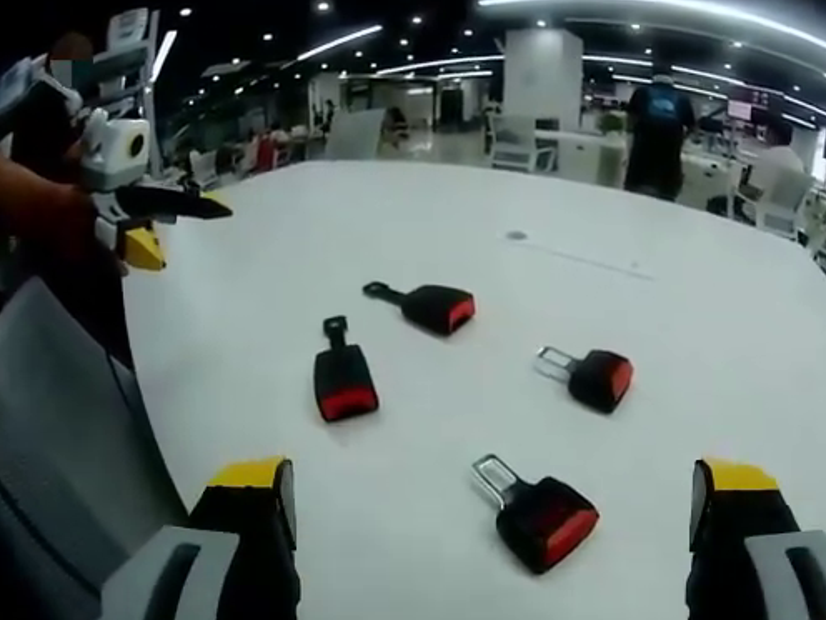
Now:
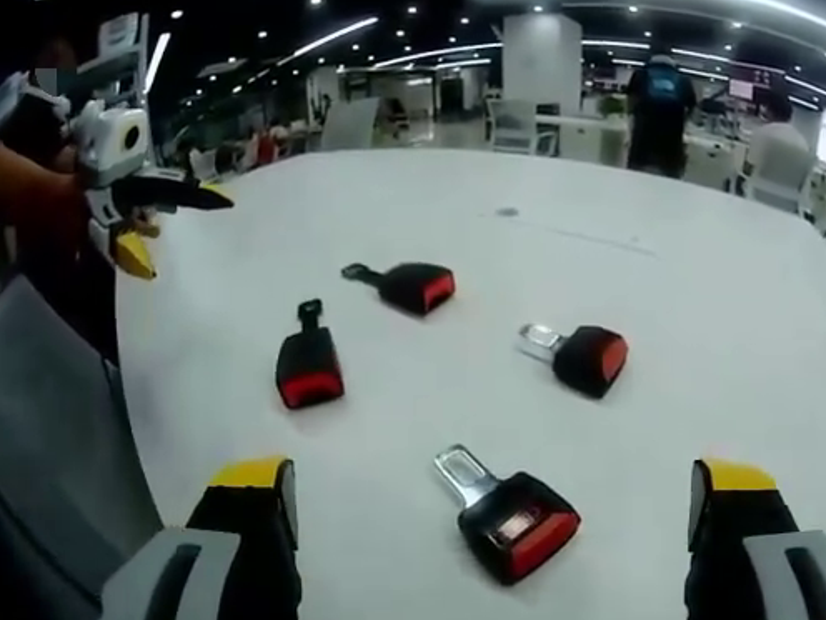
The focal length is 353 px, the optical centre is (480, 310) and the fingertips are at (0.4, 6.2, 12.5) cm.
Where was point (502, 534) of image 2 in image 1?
[538, 528]
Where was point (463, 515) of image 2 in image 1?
[501, 515]
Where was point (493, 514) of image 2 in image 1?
[528, 512]
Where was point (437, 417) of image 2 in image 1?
[467, 430]
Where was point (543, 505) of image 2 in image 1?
[570, 504]
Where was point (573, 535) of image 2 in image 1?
[592, 530]
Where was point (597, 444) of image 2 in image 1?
[608, 453]
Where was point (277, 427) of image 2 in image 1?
[314, 438]
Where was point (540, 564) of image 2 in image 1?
[565, 555]
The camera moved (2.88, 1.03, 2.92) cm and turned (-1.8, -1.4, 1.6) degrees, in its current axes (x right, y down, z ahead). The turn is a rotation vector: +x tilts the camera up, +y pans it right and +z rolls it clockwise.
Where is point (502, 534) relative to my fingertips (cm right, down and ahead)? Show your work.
Same point in image 1: (538, 528)
Lens distortion: too large to triangulate
Estimated depth ≈ 13.8 cm
Right of the camera ≈ 1.0 cm
Down from the camera ≈ 10.3 cm
Offset = (right, down, depth) - fingertips = (1.0, 10.3, 13.8) - (0.4, 6.2, 12.5) = (0.6, 4.1, 1.3) cm
Between the fingers? no
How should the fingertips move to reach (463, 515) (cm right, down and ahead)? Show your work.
Same point in image 1: (501, 515)
Lens distortion: too large to triangulate
Estimated depth ≈ 15.3 cm
Right of the camera ≈ -0.8 cm
Down from the camera ≈ 10.2 cm
Offset = (right, down, depth) - fingertips = (-0.8, 10.2, 15.3) - (0.4, 6.2, 12.5) = (-1.2, 4.0, 2.8) cm
Between the fingers? no
